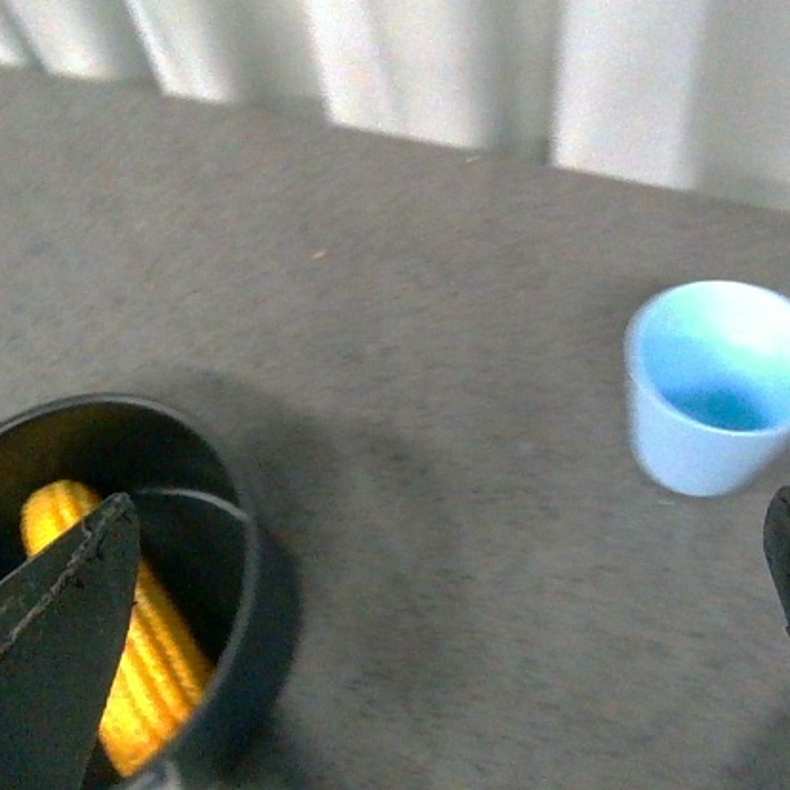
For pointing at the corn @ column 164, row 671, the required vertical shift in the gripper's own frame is down.
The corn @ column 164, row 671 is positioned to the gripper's left.
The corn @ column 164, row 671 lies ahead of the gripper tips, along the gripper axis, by 0.123 metres.
